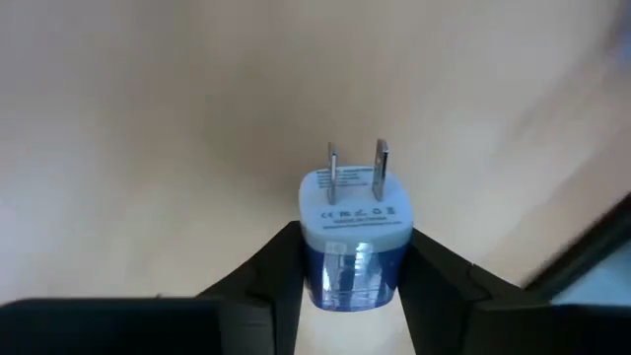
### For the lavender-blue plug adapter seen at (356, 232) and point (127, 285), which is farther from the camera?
It would be point (127, 285).

